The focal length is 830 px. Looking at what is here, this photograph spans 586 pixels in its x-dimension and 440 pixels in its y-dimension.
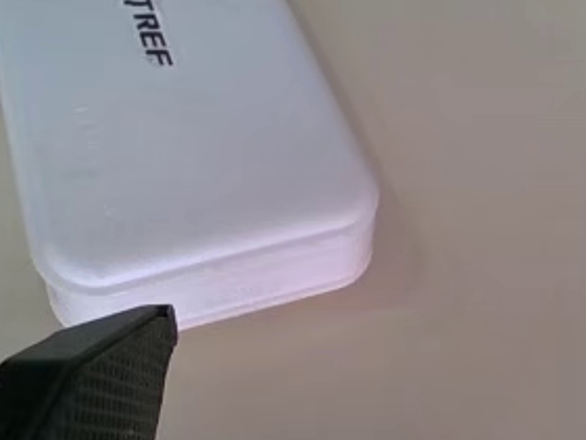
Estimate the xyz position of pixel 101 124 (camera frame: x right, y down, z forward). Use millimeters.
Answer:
(-43, -22, 194)

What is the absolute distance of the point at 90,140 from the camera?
7.49 inches

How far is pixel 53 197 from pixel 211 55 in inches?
2.20

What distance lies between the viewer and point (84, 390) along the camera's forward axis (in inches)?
3.01

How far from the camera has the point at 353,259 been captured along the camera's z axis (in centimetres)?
19.1

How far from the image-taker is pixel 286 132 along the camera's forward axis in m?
0.193

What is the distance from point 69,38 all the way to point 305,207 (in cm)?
7.9

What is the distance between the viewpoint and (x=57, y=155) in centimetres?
18.7

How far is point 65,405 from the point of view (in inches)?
2.86

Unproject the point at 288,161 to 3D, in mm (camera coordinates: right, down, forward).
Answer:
(0, -13, 187)

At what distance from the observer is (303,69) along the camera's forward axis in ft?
0.682

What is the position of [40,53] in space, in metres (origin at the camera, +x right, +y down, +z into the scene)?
(-0.060, -0.040, 0.209)

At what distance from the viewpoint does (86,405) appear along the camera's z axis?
7.7 cm

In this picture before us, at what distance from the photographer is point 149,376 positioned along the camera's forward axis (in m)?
0.096
